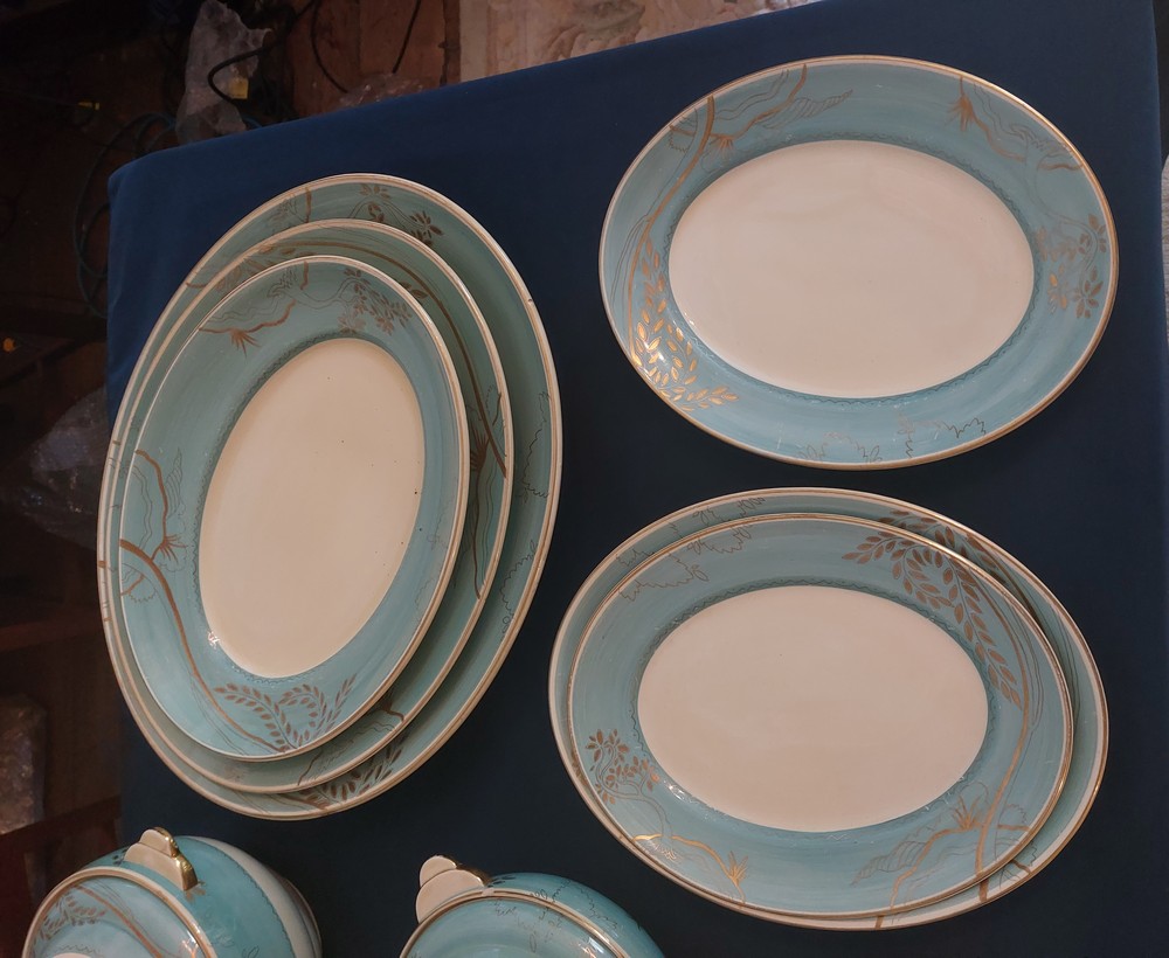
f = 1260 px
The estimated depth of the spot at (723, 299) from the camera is 74 centimetres.
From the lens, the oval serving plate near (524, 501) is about 74 centimetres away.
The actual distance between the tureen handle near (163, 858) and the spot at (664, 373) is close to 42 centimetres.
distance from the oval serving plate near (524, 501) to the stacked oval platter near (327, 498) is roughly 15 centimetres
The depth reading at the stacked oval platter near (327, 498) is 81 centimetres.
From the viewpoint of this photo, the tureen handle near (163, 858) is 77 centimetres away.
